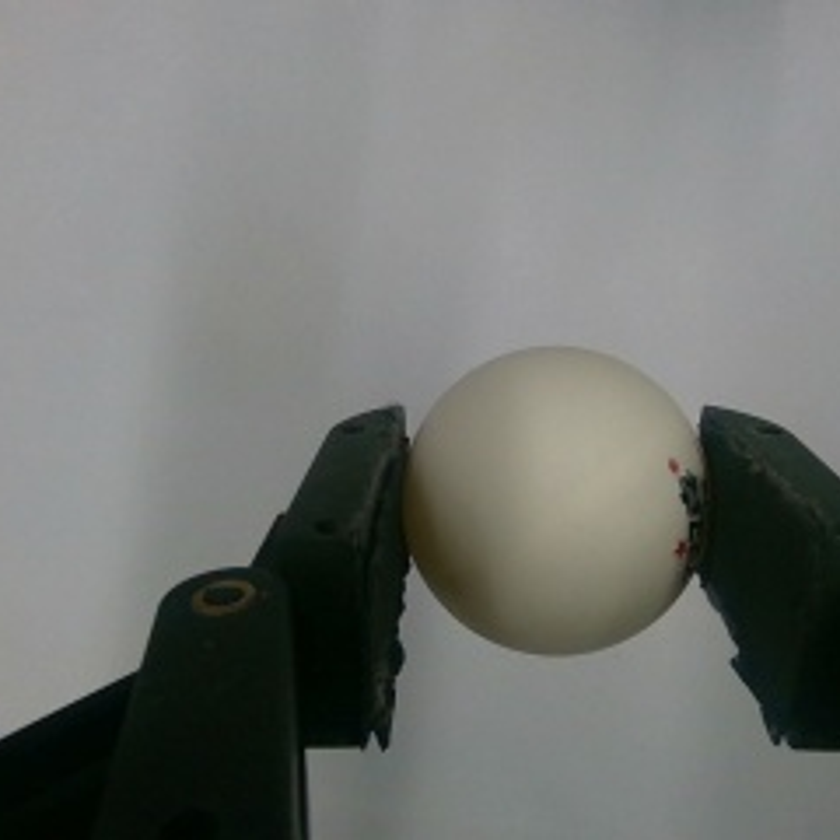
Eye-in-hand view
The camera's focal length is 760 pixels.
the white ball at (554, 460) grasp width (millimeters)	33
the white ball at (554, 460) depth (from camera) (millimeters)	79
